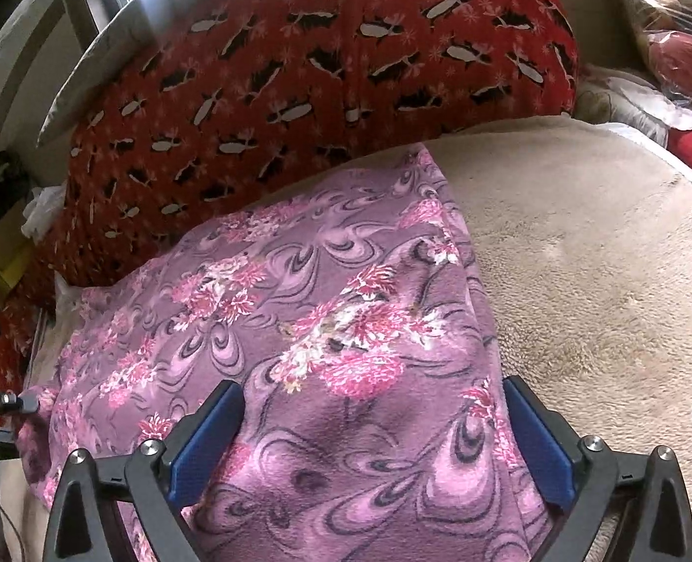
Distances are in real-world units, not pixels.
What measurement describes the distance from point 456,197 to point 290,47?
0.815ft

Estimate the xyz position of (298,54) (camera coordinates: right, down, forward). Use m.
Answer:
(-0.055, -0.243, 0.257)

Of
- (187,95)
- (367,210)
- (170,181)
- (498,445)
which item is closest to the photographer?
(498,445)

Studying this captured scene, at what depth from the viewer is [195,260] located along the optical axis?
0.675 feet

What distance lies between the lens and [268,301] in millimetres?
143

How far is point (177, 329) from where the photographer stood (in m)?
0.16

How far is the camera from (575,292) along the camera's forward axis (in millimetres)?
101

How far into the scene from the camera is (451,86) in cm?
26.9

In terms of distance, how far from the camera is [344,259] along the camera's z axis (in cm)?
14.2

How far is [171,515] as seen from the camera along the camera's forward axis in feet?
0.14

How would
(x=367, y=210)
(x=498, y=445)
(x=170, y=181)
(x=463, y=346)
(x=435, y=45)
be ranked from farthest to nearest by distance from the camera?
(x=170, y=181) > (x=435, y=45) > (x=367, y=210) > (x=463, y=346) > (x=498, y=445)

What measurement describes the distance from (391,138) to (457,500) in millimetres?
340

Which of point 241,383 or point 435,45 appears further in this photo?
point 435,45

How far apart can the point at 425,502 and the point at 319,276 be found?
0.10 meters

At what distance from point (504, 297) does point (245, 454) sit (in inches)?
4.66

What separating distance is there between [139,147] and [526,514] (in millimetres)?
500

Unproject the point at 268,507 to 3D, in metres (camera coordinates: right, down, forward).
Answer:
(-0.026, 0.071, 0.074)

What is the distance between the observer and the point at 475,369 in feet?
0.30

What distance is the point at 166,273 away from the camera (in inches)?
8.56

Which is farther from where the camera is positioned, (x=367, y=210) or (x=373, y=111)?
(x=373, y=111)

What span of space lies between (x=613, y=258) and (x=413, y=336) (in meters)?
0.10

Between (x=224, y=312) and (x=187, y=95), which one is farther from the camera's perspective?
(x=187, y=95)

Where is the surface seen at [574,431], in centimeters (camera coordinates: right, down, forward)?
(6.5, 4.3, 6.0)
